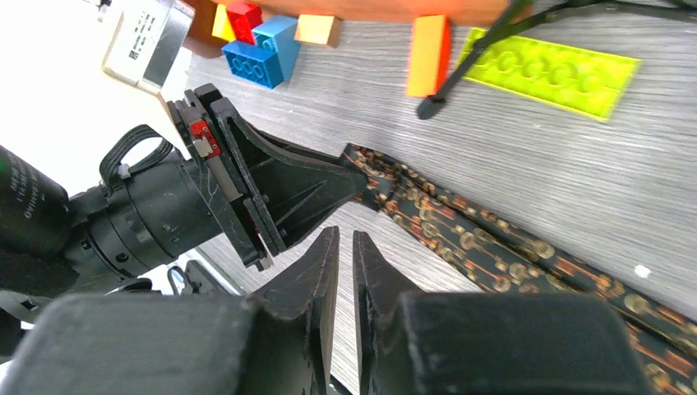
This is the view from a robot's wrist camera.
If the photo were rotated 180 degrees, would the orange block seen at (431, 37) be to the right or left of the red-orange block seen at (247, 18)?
left
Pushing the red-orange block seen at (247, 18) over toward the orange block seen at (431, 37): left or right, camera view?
right
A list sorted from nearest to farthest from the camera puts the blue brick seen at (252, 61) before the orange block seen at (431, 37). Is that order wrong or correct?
wrong
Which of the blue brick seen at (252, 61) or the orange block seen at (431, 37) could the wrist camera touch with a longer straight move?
the blue brick
